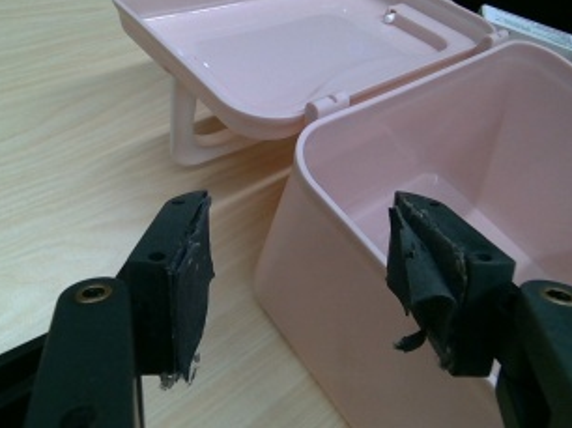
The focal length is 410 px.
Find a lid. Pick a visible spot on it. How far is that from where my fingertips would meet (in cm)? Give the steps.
Where the fingertips would meet: at (304, 226), depth ~ 11.2 cm
Lid: at (292, 47), depth ~ 26.7 cm
Ahead = object depth - fingertip depth = 26.7 - 11.2 = 15.5 cm
Right of the fingertips ~ 0.7 cm
Down from the fingertips ~ -10.9 cm
Straight-line distance = sqrt(ahead**2 + right**2 + down**2) = sqrt(15.5**2 + 0.7**2 + (-10.9)**2) = 19.0 cm
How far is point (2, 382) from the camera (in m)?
0.06
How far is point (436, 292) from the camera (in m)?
0.08
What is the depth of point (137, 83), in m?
0.34
